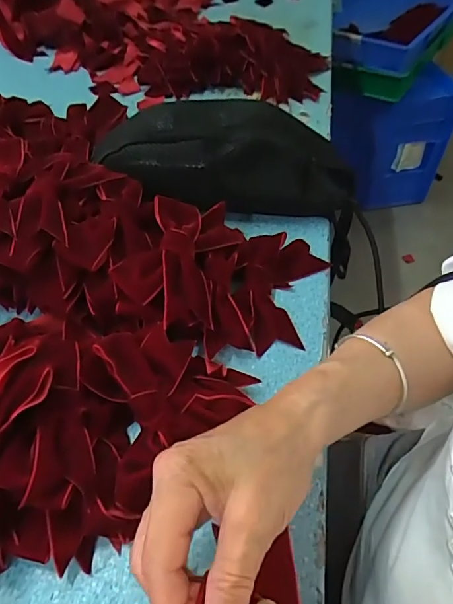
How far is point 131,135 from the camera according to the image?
0.453 meters

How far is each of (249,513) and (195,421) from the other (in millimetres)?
125

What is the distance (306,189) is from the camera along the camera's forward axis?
0.452 meters

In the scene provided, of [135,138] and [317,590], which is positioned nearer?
[317,590]

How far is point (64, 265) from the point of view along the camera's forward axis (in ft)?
1.147

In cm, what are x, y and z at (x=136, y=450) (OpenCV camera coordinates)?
(-6.2, 10.3, 31.1)

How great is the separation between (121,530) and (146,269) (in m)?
0.179

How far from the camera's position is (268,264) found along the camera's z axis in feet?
1.373

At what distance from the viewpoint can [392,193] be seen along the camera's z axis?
4.802ft

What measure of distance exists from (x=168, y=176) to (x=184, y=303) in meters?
0.173

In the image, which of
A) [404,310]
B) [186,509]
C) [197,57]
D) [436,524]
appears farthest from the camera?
[197,57]

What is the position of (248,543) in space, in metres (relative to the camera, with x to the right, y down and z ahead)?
(0.010, 0.107, 0.200)

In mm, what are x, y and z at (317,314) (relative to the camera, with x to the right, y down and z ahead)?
(82, 11, 404)

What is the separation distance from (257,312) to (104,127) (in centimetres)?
33.5

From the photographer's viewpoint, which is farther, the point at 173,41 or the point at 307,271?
the point at 173,41

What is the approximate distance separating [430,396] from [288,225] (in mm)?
224

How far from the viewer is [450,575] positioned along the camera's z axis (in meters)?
0.242

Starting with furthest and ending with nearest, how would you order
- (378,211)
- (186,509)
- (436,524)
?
(378,211) → (436,524) → (186,509)

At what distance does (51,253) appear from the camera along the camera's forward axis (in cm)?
34.8

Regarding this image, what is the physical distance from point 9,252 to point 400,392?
303 mm

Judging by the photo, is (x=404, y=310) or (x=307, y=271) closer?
(x=404, y=310)

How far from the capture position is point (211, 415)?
32.5cm

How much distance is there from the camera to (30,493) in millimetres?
261
